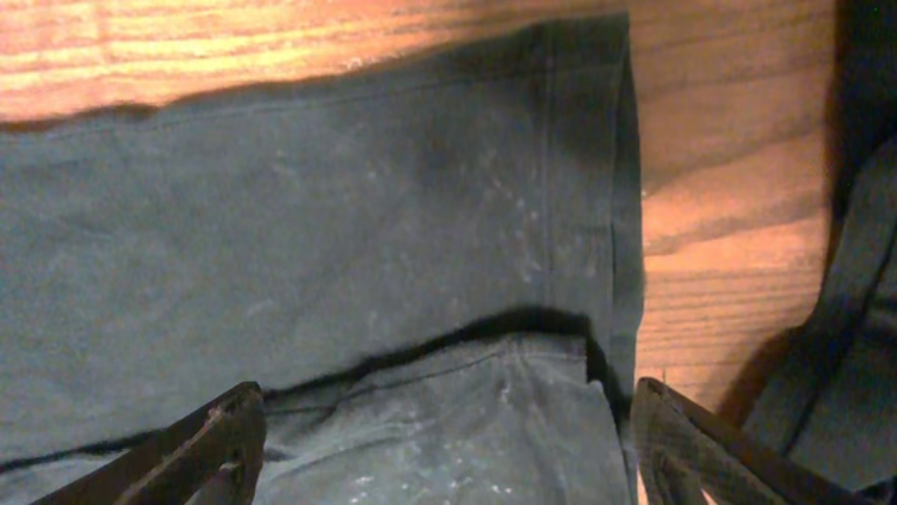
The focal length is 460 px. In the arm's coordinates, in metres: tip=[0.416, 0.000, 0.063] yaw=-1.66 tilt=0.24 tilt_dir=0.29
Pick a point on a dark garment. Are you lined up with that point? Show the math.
Dark garment: pixel (269, 232)
Spot straight below the gripper: (463, 305)
Gap right in the picture ≈ -0.073 m
Gap up in the picture ≈ 0.026 m
Picture right, in the arm's axes = (cos(yaw), sin(yaw)) = (cos(-1.66), sin(-1.66)) = (-0.089, -0.996)
Picture up, in the arm's axes = (-sin(yaw), cos(yaw)) = (0.996, -0.089)
Move = gap right × picture right + gap up × picture up = -0.073 × (-0.089, -0.996) + 0.026 × (0.996, -0.089) = (0.032, 0.070) m
Target = tip + move = (0.416, 0.000) + (0.032, 0.070) = (0.448, 0.070) m
Distance to move = √(0.032² + 0.070²) = 0.077 m
Lined up (within 0.02 m)? 0.077 ≥ 0.02, so no
